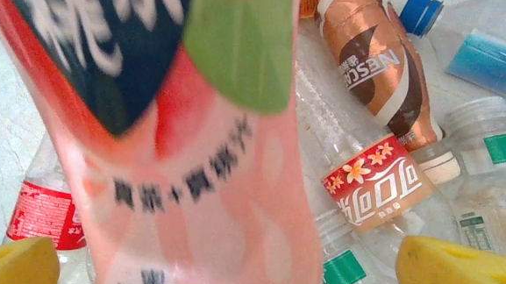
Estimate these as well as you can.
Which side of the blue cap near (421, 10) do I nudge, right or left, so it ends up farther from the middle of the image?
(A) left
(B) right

(A) left

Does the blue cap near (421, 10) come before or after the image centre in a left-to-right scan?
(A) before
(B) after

(B) after

